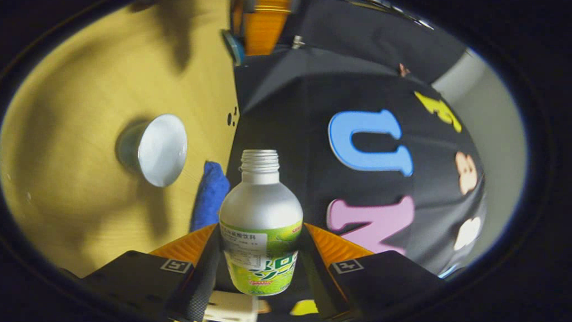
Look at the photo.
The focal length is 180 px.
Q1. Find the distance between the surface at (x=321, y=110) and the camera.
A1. About 644 mm.

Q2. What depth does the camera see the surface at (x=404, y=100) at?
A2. About 647 mm.

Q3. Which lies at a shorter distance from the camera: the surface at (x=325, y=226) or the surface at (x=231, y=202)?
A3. The surface at (x=231, y=202).

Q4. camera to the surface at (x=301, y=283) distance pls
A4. About 407 mm.

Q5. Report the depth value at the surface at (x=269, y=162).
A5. About 120 mm.

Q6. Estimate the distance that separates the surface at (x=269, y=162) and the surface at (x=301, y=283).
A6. About 502 mm.

